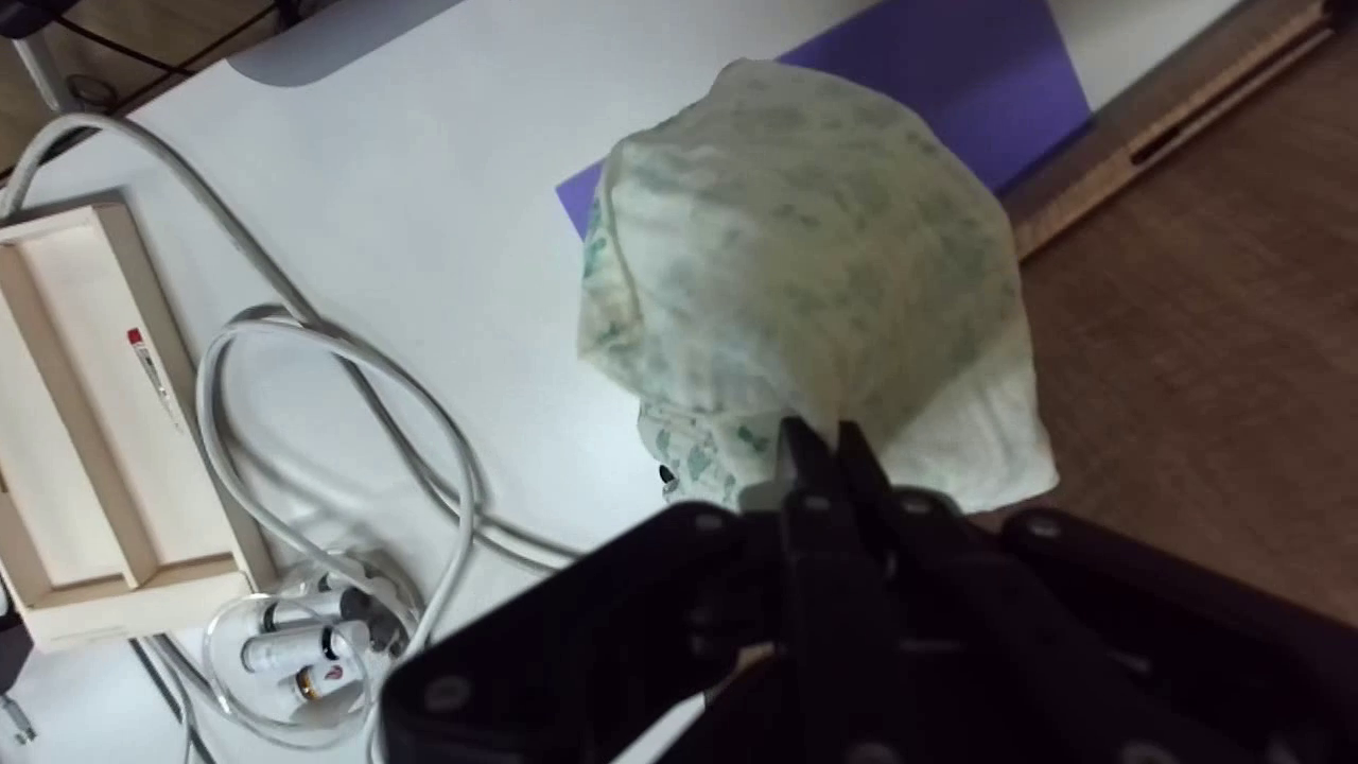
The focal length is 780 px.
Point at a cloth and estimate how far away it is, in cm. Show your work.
Location: (803, 266)
Endpoints: (582, 282), (1018, 288)
Span in the image = √((1018 - 582)² + (288 - 282)²) = 436 px
Actual span ≈ 9.7 cm
Depth = focal length × actual span / span in the image = 780 × 9.7 / 436 = 17.4 cm
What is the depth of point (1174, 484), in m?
0.250
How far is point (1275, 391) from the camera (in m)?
0.245
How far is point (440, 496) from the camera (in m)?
0.506
